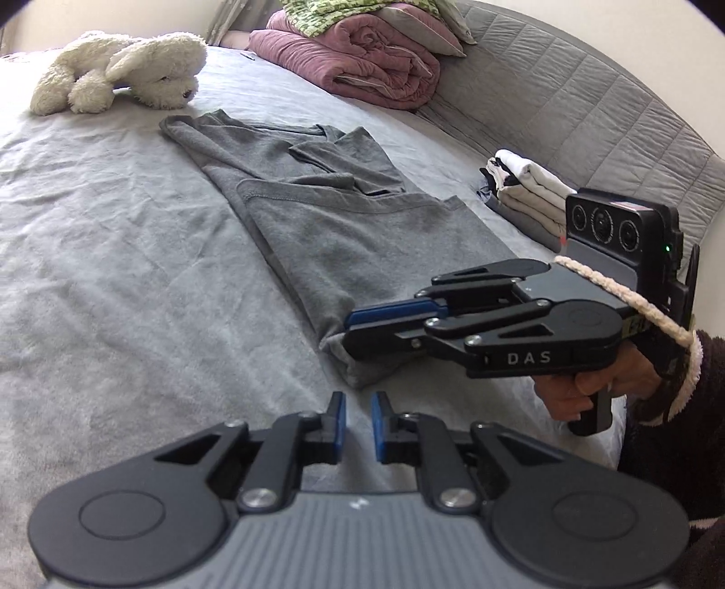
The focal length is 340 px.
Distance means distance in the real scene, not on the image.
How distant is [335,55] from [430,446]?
3.655ft

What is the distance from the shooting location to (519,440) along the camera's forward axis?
8.0 centimetres

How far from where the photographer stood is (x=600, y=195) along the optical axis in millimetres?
175

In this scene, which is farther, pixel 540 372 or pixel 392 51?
pixel 392 51

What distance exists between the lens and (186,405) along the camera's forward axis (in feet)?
0.434

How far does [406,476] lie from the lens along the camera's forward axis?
154mm

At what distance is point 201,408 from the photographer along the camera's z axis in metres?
0.135

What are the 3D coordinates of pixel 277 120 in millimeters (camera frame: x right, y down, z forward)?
(-128, -315, 463)

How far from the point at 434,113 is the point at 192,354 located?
4.289 ft

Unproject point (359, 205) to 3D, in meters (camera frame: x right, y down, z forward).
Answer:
(0.001, -0.106, 0.307)

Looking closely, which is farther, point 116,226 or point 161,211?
point 161,211

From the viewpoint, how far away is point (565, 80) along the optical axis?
2.595ft

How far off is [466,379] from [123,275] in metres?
0.227

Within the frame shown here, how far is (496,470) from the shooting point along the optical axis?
6.9 cm

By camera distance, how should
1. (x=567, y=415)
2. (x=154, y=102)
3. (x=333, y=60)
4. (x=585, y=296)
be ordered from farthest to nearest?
(x=333, y=60), (x=154, y=102), (x=567, y=415), (x=585, y=296)

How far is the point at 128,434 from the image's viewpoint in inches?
4.34

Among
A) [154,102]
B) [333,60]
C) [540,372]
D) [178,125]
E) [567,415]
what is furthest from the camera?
[333,60]

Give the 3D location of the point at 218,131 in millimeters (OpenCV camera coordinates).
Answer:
(-157, -212, 318)

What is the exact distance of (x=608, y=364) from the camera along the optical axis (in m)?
0.132

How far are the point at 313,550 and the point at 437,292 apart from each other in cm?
17.9

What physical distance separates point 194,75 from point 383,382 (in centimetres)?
50.6

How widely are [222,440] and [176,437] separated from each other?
0.192ft

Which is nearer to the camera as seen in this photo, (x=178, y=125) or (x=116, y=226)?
(x=116, y=226)
